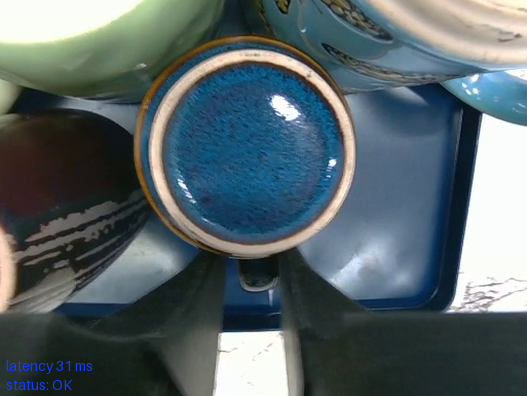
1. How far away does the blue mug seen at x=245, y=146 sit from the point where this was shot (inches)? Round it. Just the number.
4
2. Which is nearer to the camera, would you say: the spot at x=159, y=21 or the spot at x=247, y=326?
spot at x=159, y=21
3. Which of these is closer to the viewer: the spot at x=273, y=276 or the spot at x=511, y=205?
spot at x=273, y=276
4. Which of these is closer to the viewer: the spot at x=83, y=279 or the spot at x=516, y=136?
spot at x=83, y=279
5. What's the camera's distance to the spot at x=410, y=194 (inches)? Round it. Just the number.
7
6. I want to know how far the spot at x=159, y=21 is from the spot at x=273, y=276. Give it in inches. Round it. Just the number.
3
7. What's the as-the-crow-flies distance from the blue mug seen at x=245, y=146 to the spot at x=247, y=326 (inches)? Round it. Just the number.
5
